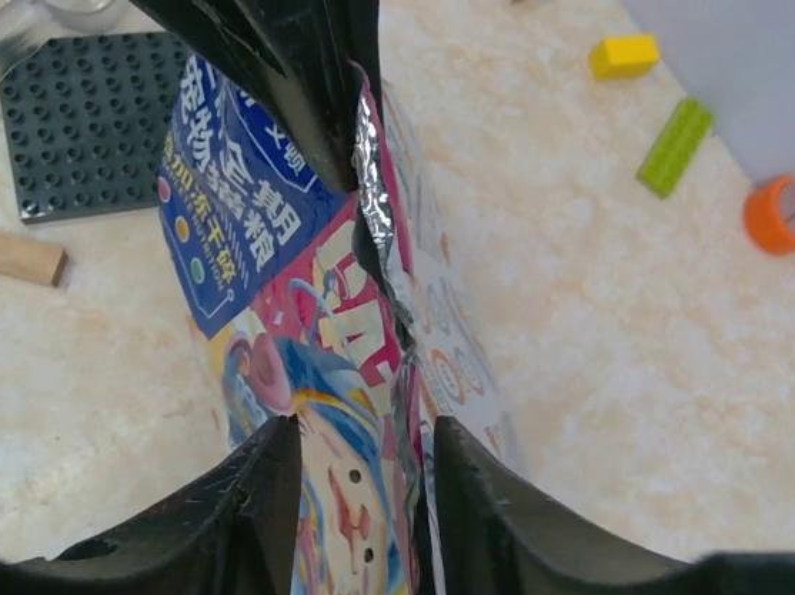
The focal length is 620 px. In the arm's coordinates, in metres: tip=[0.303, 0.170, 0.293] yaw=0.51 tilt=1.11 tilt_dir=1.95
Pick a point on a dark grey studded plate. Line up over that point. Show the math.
Dark grey studded plate: pixel (92, 92)
Going straight down, the gripper lands at: (319, 447)
Offset right in the image ≈ -0.131 m
Offset up in the image ≈ 0.251 m
Image right, in the arm's axes = (cos(yaw), sin(yaw)) = (cos(0.51), sin(0.51)) = (0.873, 0.488)
Image up, in the arm's axes = (-sin(yaw), cos(yaw)) = (-0.488, 0.873)
Move = offset right × image right + offset up × image up = -0.131 × (0.873, 0.488) + 0.251 × (-0.488, 0.873) = (-0.237, 0.155) m
Target = tip + move = (0.303, 0.170) + (-0.237, 0.155) = (0.066, 0.325) m
Distance to move = √((-0.237)² + 0.155²) = 0.283 m
Lined up already (within 0.02 m)? 0.283 ≥ 0.02, so no
